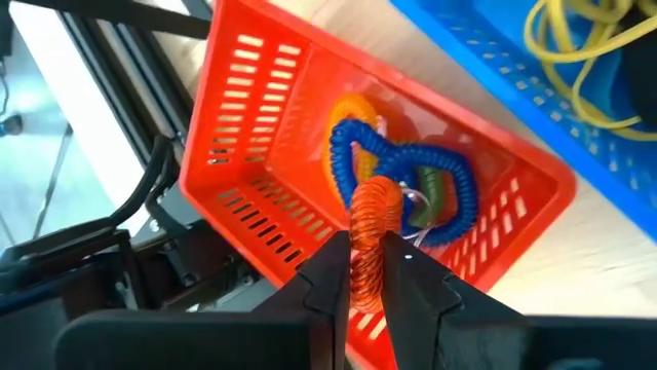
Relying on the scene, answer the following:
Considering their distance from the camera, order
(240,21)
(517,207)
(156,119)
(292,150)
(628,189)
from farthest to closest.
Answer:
(156,119), (292,150), (240,21), (517,207), (628,189)

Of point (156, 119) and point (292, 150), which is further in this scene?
point (156, 119)

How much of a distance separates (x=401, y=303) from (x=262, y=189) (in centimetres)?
14.9

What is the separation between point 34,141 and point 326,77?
3107mm

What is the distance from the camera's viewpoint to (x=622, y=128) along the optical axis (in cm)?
10.7

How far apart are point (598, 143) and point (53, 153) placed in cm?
295.4

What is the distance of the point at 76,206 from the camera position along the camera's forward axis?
2.294 meters

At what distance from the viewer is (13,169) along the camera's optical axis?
2.743m

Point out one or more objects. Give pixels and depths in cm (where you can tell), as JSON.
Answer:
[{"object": "orange coiled cord", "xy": [372, 231]}, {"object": "red basket", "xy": [258, 154], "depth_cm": 21.3}, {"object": "blue coiled cord", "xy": [411, 170]}]

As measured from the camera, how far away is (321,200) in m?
0.209

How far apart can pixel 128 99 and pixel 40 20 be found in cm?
18.8

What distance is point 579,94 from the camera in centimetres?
12.0

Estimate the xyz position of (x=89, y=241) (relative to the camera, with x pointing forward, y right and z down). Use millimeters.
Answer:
(161, -118, 26)

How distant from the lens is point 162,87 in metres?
0.244

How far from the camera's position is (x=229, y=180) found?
207 mm

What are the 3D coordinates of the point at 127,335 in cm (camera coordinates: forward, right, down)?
(3.5, -2.2, 1.6)

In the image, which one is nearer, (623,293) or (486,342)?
(486,342)

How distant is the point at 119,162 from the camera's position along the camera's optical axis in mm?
334
